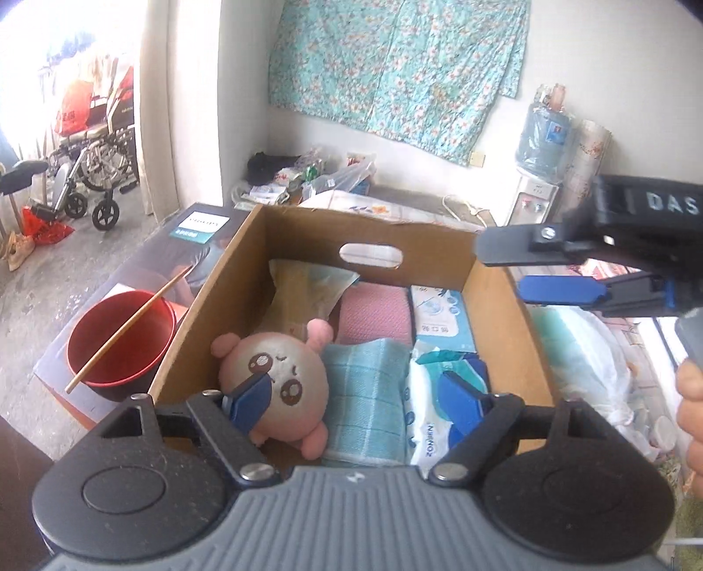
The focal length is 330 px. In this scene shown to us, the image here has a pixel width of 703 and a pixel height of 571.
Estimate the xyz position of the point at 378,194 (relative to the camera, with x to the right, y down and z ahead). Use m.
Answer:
(0.128, -0.620, 1.840)

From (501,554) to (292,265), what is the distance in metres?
0.379

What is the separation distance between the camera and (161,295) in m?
0.360

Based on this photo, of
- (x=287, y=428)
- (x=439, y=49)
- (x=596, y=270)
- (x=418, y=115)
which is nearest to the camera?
(x=287, y=428)

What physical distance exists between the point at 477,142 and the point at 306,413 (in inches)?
73.77

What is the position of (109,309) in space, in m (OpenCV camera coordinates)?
(-0.332, 0.011, 0.349)

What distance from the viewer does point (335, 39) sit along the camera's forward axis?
4.419 feet

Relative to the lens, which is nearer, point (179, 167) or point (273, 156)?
point (179, 167)

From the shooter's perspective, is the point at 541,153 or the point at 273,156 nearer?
the point at 541,153

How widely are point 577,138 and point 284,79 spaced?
5.563ft

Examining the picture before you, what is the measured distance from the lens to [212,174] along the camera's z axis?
139.3cm

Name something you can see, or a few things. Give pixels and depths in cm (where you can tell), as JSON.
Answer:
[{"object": "folded teal checked cloth", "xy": [367, 387], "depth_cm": 28.9}, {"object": "blue-and-white pack", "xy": [441, 314], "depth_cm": 40.5}, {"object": "pink cloth", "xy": [376, 314], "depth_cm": 38.3}, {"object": "chopstick", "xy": [128, 327], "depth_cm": 31.9}, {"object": "yellowish packet", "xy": [303, 294], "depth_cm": 37.0}, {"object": "pink plush toy", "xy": [276, 374]}]

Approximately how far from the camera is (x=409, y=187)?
191.5 cm

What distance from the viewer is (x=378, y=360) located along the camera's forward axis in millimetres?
308

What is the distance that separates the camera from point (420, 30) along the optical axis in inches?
49.97

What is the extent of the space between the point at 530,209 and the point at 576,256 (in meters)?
1.809

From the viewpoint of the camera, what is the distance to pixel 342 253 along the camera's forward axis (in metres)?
0.419

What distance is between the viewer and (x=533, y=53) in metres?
1.212
